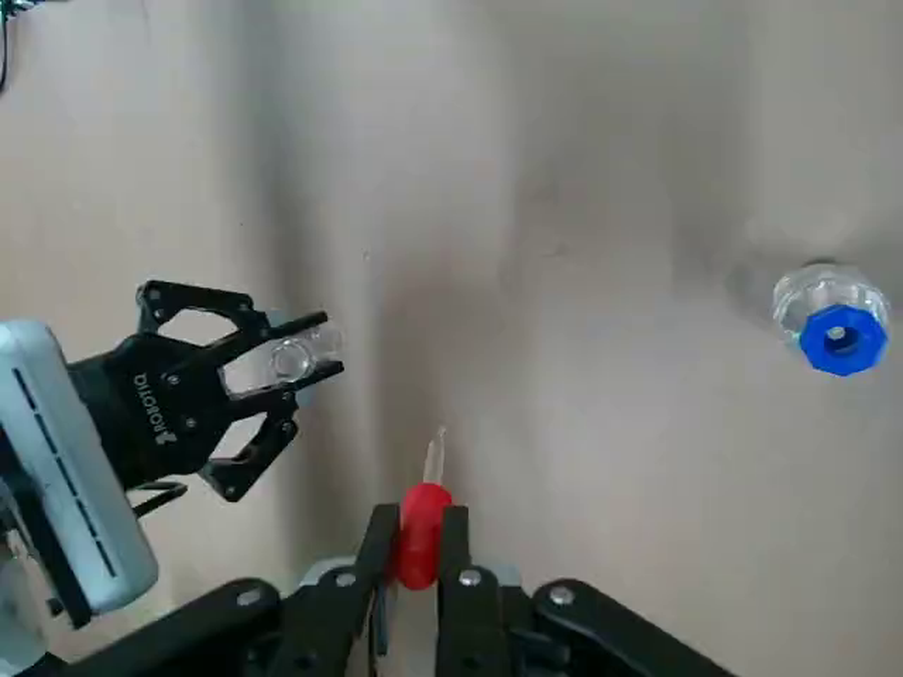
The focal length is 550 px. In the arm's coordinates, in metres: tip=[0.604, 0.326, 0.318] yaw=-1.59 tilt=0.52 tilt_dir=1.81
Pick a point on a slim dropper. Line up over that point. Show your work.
Slim dropper: at (419, 543)
Where the gripper would land: (640, 323)
Gap right in the image ≈ 0.007 m (measured in the arm's xy plane; from this camera angle, the point appears left of the landing spot)
Gap up in the image ≈ 0.005 m (measured in the arm's xy plane; from this camera angle, the point appears below the landing spot)
Image right, in the arm's axes = (cos(yaw), sin(yaw)) = (cos(-1.59), sin(-1.59)) = (-0.019, -1.000)
Image up, in the arm's axes = (-sin(yaw), cos(yaw)) = (1.000, -0.019)
Move = gap right × image right + gap up × image up = 0.007 × (-0.019, -1.000) + 0.005 × (1.000, -0.019) = (0.005, -0.007) m
Target = tip + move = (0.604, 0.326) + (0.005, -0.007) = (0.609, 0.319) m
Length of the move = √(0.005² + (-0.007)²) = 0.009 m
Lined up before moving (within 0.02 m)? 0.009 < 0.02, so yes
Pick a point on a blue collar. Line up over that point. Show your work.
Blue collar: at (847, 339)
Where the gripper would land: (640, 323)
Gap right in the image ≈ 0.121 m
Gap up in the image ≈ 0.020 m (measured in the arm's xy plane; from this camera angle, the point appears below the landing spot)
Image right, in the arm's axes = (cos(yaw), sin(yaw)) = (cos(-1.59), sin(-1.59)) = (-0.019, -1.000)
Image up, in the arm's axes = (-sin(yaw), cos(yaw)) = (1.000, -0.019)
Move = gap right × image right + gap up × image up = 0.121 × (-0.019, -1.000) + 0.020 × (1.000, -0.019) = (0.018, -0.121) m
Target = tip + move = (0.604, 0.326) + (0.018, -0.121) = (0.622, 0.205) m
Length of the move = √(0.018² + (-0.121)²) = 0.122 m
Lined up before moving (within 0.02 m)? 0.122 ≥ 0.02, so no
